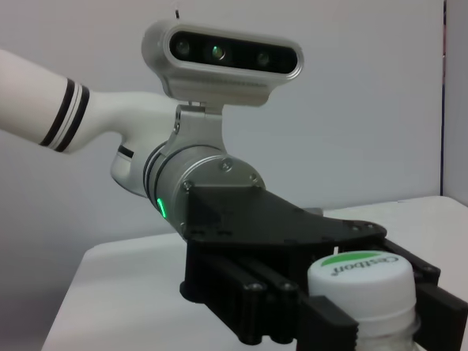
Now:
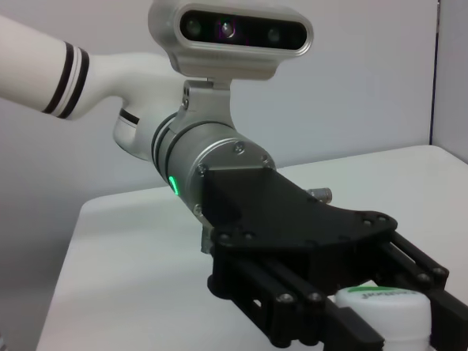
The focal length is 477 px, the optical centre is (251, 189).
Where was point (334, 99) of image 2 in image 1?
[341, 148]
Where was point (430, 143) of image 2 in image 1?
[441, 194]
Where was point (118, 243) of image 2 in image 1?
[118, 290]
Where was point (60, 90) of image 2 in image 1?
[58, 122]
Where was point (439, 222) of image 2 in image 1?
[452, 271]
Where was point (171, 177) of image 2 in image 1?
[158, 199]
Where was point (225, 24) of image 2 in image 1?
[215, 48]
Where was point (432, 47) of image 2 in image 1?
[437, 98]
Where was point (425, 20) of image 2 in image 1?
[430, 73]
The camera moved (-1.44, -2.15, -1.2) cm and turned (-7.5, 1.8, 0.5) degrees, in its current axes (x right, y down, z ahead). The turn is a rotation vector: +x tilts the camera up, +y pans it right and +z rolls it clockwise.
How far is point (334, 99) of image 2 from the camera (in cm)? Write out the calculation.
Same point in image 1: (341, 148)
Lens distortion: small
Corrected for the turn = (341, 148) rotated by (7.5, -1.8, -0.5) degrees = (327, 84)
Shift in y = 84 - 99 = -15 px
Pixels from centre = 84 - 189 = -105 px
Depth = (focal length * move down - pixels from centre * move ahead) / shift = (477 * (-2.15) - (-105) * (-1.2)) / (-15) = (-1025.55 - 126) / (-15) = -1151.55 / (-15) = 76.8 cm
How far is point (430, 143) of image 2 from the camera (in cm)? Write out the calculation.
Same point in image 1: (441, 194)
Lens distortion: small
Corrected for the turn = (441, 194) rotated by (7.5, -1.8, -0.5) degrees = (425, 130)
Shift in y = 130 - 143 = -13 px
Pixels from centre = 130 - 189 = -59 px
Depth = (focal length * move down - pixels from centre * move ahead) / shift = (477 * (-2.15) - (-59) * (-1.2)) / (-13) = (-1025.55 - 70.8) / (-13) = -1096.35 / (-13) = 84.3 cm
